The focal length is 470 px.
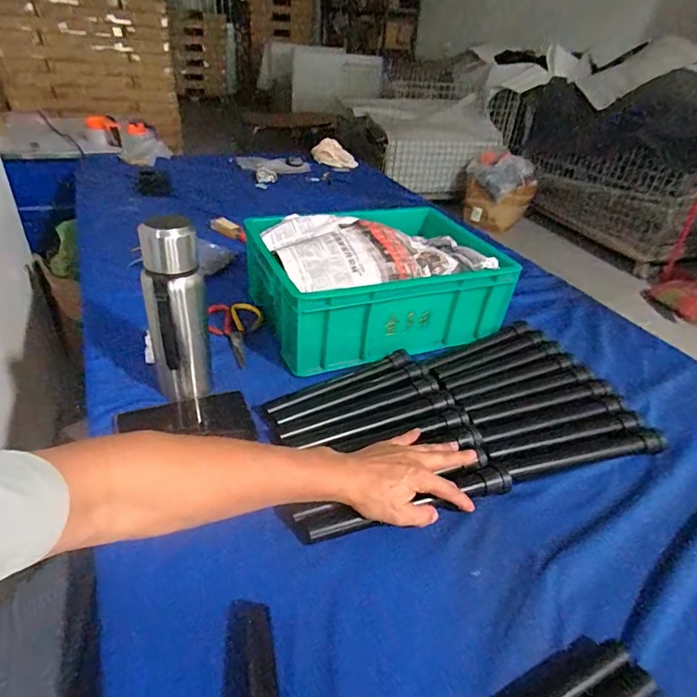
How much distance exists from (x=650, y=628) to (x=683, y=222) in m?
2.545

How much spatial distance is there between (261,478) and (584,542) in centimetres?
36.5

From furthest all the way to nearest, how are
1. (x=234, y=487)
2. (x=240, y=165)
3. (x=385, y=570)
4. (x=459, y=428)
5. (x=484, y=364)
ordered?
(x=240, y=165)
(x=484, y=364)
(x=459, y=428)
(x=385, y=570)
(x=234, y=487)

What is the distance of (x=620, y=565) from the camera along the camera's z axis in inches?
19.29

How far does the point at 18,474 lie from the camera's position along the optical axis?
27.8cm

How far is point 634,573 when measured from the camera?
48.3 cm

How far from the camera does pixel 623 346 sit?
865 millimetres

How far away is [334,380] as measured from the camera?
0.688 meters

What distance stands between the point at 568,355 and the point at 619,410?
0.130 meters

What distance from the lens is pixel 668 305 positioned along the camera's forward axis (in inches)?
91.00

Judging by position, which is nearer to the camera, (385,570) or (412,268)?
(385,570)

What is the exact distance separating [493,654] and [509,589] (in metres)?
0.067

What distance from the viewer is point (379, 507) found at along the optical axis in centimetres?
47.2

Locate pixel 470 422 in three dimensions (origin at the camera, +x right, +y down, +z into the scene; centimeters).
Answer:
(16.4, 10.0, 63.0)

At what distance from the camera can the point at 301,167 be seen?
5.131 feet

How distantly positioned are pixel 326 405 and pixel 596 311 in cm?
66.4

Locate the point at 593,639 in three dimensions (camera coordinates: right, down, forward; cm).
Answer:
(22.4, 26.6, 42.7)

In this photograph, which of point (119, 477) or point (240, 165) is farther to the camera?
point (240, 165)

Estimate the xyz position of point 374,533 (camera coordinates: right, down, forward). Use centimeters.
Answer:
(2.8, 19.7, 49.9)

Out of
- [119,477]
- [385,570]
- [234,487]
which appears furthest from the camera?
[385,570]

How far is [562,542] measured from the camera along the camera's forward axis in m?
0.513

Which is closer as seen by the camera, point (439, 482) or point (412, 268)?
point (439, 482)

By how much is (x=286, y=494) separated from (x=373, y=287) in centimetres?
33.8
